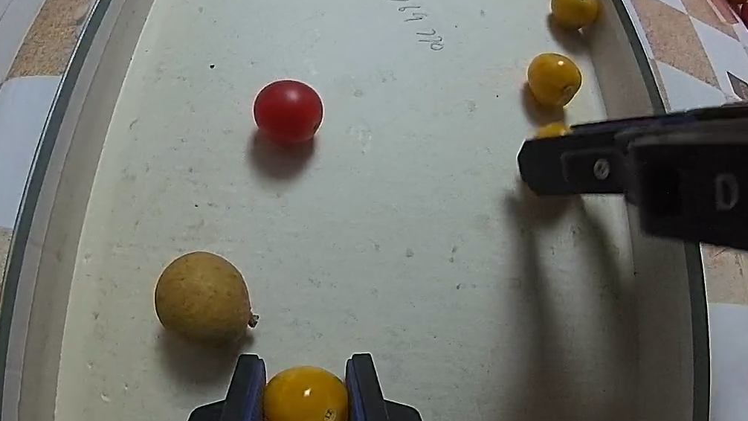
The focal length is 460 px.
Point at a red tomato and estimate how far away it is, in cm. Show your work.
Pixel: (287, 109)
Edge pixels: (253, 112), (322, 112)
Apparent size = 322 - 253 = 69 px
True size ≈ 2.1 cm
Distance = focal length * true size / apparent size = 460 * 2.1 / 69 = 14.0 cm
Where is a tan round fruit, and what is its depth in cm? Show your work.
Pixel: (200, 297)
Edge pixels: (185, 254), (217, 344)
Apparent size = sqrt((217 - 185)^2 + (344 - 254)^2) = 96 px
True size ≈ 2.5 cm
Distance = focal length * true size / apparent size = 460 * 2.5 / 96 = 12.0 cm
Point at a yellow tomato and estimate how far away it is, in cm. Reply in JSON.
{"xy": [303, 398], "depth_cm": 11.0}
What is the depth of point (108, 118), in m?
0.15
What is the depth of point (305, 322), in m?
0.13
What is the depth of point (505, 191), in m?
0.15
